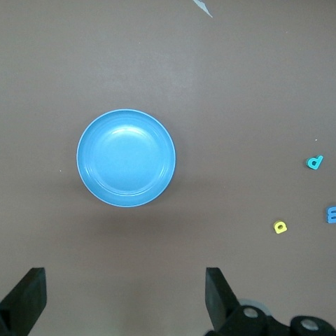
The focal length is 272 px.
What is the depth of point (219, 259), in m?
0.604
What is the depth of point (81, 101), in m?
0.543
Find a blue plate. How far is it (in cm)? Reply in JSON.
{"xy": [125, 158], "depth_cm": 55.6}
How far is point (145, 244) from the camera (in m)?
0.597
